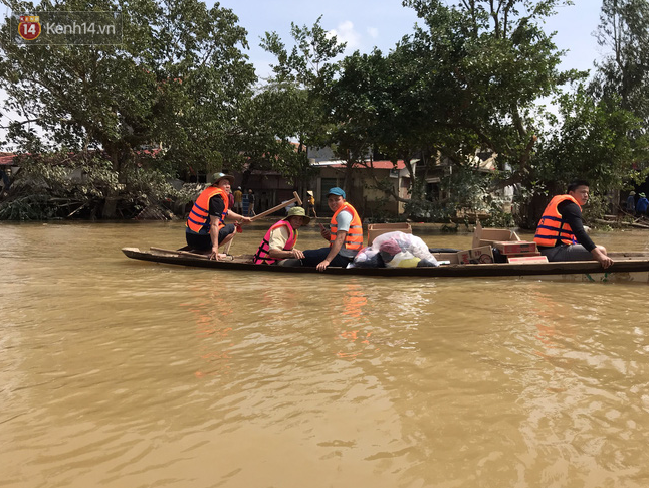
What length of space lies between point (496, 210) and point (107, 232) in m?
11.7

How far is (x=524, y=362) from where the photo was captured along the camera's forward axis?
10.7 ft

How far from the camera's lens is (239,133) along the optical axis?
22.3 metres

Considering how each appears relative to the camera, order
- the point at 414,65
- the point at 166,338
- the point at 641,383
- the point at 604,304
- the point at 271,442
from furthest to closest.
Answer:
1. the point at 414,65
2. the point at 604,304
3. the point at 166,338
4. the point at 641,383
5. the point at 271,442

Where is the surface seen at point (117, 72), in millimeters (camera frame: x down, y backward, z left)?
(-5527, -17130, 6713)

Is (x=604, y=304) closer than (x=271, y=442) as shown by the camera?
No

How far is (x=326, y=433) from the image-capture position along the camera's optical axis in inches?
91.6

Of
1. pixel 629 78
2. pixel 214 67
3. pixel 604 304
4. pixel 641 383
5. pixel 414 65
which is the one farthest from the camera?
pixel 629 78

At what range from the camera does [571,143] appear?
15845 mm

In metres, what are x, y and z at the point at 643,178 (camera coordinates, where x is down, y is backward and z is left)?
(-2.19, -17.67, -10.69)

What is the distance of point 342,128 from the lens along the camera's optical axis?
60.4 ft

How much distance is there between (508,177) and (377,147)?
178 inches

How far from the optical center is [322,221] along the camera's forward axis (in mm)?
26284

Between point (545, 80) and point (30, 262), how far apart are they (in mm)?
13362

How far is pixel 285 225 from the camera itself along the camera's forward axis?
6917 mm

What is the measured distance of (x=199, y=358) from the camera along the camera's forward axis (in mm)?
3320

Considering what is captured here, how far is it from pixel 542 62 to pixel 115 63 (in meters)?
12.9

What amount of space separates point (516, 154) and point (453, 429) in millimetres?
15410

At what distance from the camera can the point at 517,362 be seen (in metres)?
3.25

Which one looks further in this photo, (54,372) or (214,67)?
(214,67)

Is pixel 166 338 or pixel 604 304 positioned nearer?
pixel 166 338

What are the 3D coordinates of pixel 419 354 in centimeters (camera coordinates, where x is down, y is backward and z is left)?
(72, -342, -62)

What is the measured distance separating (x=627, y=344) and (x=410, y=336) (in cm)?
150
